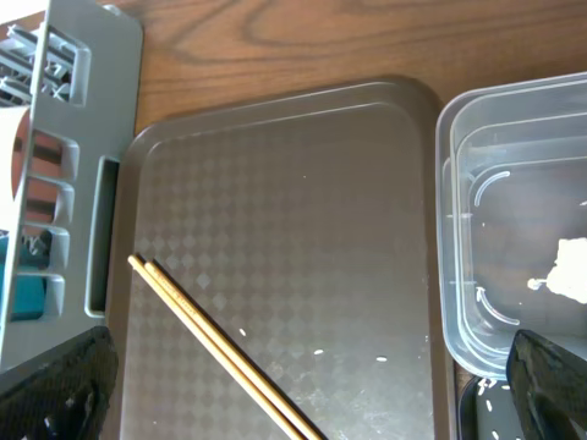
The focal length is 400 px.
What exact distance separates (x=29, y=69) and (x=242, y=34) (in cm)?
23.3

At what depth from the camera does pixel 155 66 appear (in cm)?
42.0

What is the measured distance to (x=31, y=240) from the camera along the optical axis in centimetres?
32.6

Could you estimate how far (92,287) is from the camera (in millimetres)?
365

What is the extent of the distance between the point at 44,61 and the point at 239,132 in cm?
17.0

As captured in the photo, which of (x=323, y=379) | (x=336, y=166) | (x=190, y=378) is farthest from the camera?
(x=190, y=378)

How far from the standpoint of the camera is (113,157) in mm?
394

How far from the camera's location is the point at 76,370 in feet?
0.269

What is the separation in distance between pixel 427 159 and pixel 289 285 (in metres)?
0.143

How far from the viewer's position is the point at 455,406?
0.253 metres

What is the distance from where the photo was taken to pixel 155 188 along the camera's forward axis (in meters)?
0.389

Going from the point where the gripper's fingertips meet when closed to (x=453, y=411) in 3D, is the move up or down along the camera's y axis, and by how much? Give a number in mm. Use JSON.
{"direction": "down", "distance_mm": 90}

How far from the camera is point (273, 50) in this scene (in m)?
0.362

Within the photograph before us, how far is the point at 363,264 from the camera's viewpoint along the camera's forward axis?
0.968 ft

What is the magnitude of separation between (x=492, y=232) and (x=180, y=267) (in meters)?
0.258

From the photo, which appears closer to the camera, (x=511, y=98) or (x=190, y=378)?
(x=511, y=98)

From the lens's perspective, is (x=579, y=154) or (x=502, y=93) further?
(x=579, y=154)

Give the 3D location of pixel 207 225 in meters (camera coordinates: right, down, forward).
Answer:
(-0.077, 0.005, 0.358)

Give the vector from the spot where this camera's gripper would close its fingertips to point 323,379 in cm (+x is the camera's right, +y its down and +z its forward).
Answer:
(1.9, 8.4, 19.8)

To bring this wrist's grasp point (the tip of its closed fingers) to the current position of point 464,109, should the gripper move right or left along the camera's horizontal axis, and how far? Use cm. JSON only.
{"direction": "right", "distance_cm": 7.6}

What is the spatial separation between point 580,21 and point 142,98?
1.276ft

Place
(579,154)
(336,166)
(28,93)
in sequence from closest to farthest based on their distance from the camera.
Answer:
(579,154), (336,166), (28,93)

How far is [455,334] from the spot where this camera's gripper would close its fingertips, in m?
0.106

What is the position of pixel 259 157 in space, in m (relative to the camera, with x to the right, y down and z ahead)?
(-0.029, -0.055, 0.348)

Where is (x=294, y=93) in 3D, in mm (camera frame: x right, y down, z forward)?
(1, -110, 344)

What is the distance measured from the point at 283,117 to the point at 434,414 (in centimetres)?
25.5
